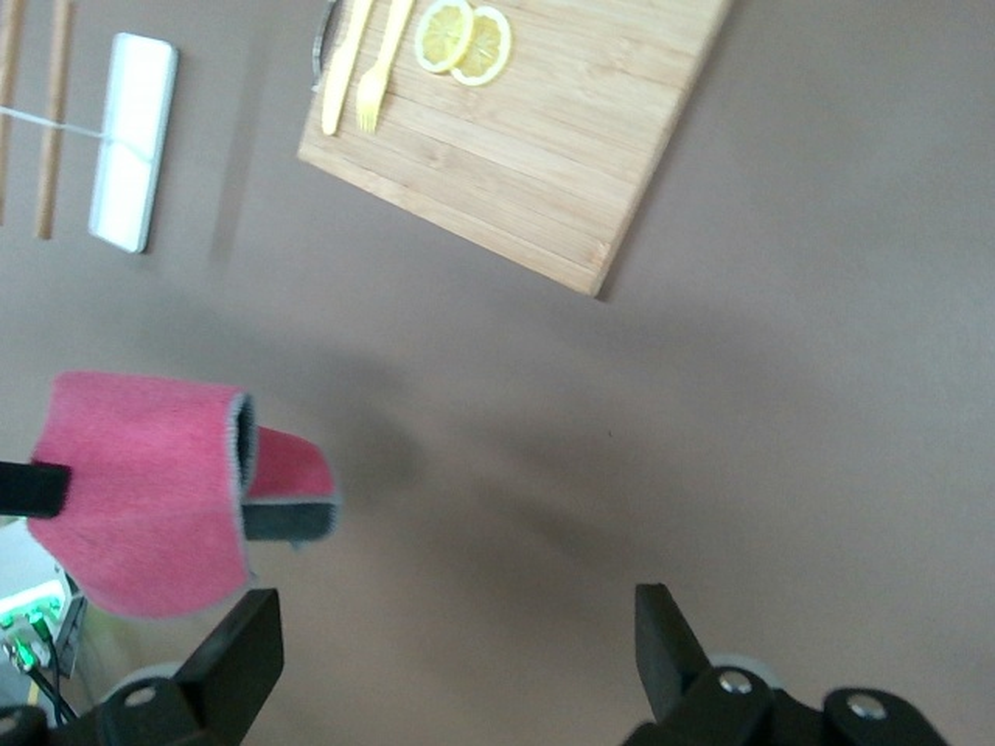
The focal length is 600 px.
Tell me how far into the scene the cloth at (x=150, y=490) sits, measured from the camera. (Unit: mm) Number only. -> 334
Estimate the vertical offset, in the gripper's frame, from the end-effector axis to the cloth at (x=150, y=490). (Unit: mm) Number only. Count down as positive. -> 24
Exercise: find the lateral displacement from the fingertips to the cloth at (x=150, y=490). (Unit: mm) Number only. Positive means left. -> 184
